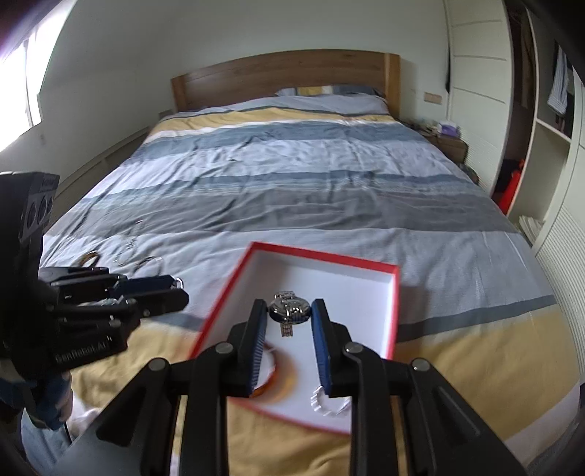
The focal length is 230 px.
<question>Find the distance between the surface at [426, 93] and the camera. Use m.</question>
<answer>roughly 1.262 m</answer>
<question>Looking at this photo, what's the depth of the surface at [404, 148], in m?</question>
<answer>roughly 0.717 m</answer>
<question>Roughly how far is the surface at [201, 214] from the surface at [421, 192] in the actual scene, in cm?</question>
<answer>roughly 52.7 cm</answer>
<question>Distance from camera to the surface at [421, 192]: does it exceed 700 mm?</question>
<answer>nope</answer>
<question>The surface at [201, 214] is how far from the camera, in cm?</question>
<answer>roughly 47.5 cm</answer>
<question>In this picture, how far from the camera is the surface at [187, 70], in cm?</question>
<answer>roughly 132.6 cm</answer>
